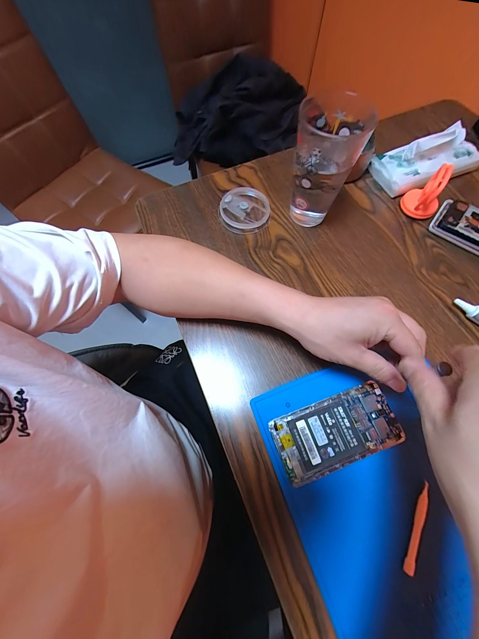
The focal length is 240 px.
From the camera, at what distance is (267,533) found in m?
0.25

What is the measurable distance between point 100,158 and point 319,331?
1054 mm

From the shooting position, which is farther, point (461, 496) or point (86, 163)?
point (86, 163)

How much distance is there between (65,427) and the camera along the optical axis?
255 mm

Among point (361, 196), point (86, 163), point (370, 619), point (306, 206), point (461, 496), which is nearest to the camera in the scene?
point (461, 496)

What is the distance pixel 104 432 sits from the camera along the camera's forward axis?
0.29 metres

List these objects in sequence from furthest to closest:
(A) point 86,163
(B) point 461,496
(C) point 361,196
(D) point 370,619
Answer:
1. (A) point 86,163
2. (C) point 361,196
3. (D) point 370,619
4. (B) point 461,496

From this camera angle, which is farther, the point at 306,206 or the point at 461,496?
the point at 306,206

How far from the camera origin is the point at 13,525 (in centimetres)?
18.6

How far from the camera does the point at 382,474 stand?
0.868ft

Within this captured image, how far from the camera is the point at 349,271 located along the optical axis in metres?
0.36

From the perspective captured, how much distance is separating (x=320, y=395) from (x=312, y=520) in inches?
5.08

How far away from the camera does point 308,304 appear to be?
250 millimetres

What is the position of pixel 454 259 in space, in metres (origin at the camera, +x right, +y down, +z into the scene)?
(0.323, -0.089, 0.360)

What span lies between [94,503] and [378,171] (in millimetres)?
616

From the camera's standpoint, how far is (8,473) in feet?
0.62

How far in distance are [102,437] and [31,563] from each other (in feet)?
0.36

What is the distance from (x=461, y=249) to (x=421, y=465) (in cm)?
31.5

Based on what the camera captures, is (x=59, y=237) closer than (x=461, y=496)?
No

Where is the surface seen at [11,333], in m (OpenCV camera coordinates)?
(-0.212, 0.013, 0.224)

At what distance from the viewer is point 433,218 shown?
0.39 meters

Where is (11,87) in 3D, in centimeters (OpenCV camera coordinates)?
(-62.8, -64.0, 66.3)

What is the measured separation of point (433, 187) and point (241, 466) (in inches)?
18.06
